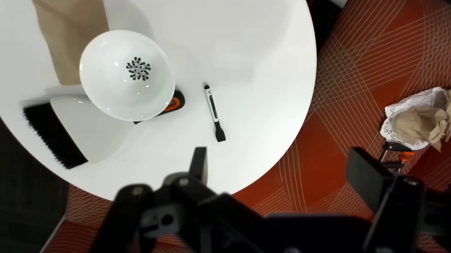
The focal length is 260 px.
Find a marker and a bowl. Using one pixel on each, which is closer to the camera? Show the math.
Marker: pixel (220, 132), depth ≈ 53.7 cm
Bowl: pixel (127, 78), depth ≈ 46.2 cm
Depths: 46.2 < 53.7
Closer: bowl
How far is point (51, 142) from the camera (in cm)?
49.1
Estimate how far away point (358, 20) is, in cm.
75.8
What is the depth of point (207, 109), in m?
0.518
